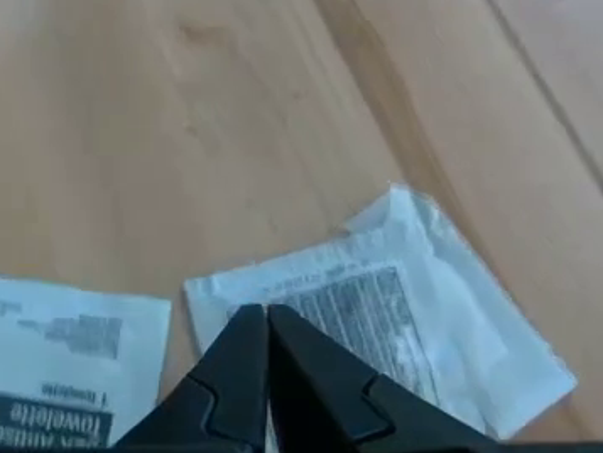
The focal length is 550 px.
How far is the surface at (514, 10) from where the picture was taken?
It's about 158 mm away.
Tell me how far it is between the surface at (166, 205) and the surface at (516, 178).
approx 87 mm
For this image, is the surface at (134, 85) less than 80 mm away from the camera? Return a boolean.
False
Now find how far the surface at (119, 26) is from the surface at (514, 10).
I get 107 mm.
In this picture, how far from the camera is the surface at (119, 26)?
The surface at (119, 26) sits about 145 mm away.
What depth does the camera see the surface at (166, 205) at?
The surface at (166, 205) sits about 133 mm away.
